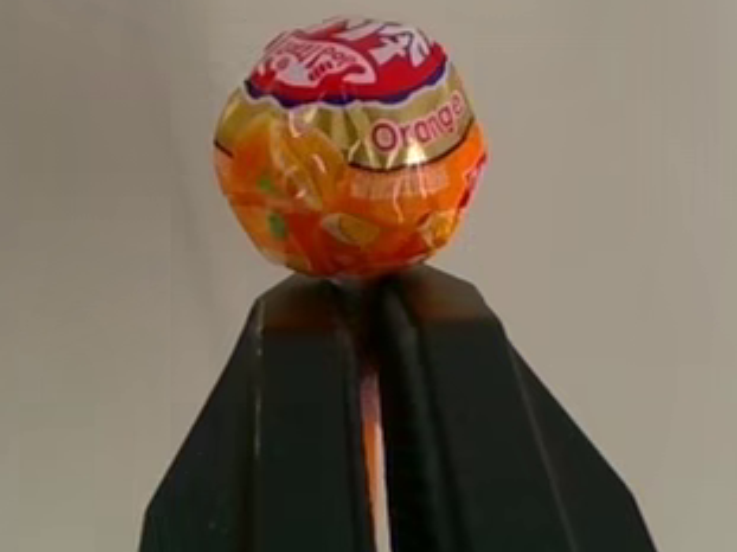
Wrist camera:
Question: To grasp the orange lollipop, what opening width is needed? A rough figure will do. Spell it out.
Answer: One inch.

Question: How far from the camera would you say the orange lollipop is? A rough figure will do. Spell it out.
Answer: Three inches.

